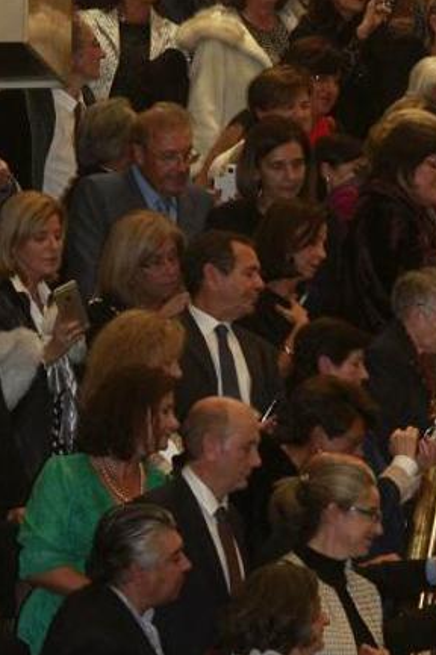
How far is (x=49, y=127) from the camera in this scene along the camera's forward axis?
820 inches

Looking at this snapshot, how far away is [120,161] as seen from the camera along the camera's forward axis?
763 inches

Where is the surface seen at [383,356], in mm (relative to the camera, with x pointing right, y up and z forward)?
(470, -82, 18239)

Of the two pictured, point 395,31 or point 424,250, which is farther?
point 395,31

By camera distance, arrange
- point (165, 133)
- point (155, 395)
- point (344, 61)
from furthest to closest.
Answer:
point (344, 61)
point (165, 133)
point (155, 395)

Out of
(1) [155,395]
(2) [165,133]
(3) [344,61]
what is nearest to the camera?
(1) [155,395]

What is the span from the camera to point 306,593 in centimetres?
1365

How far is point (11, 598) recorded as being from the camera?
15.4 meters

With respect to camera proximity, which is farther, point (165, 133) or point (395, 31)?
point (395, 31)

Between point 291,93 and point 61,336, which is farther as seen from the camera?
point 291,93

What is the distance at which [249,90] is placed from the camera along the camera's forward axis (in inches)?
818

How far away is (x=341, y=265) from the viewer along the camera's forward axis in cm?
1919

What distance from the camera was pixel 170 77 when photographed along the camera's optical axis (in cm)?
2183

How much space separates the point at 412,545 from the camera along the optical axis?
56.9 ft

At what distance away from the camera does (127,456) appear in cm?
1494

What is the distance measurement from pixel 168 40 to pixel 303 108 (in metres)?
1.75

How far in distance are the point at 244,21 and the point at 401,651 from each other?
6.92m

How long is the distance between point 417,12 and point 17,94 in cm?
307

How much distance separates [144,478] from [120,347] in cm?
41

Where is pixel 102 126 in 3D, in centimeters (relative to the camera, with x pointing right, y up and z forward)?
(-35, 61, 1934)

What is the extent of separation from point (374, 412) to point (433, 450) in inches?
35.5

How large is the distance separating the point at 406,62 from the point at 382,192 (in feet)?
12.7

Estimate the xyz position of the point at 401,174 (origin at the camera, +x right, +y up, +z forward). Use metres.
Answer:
(0.55, 0.46, 19.18)
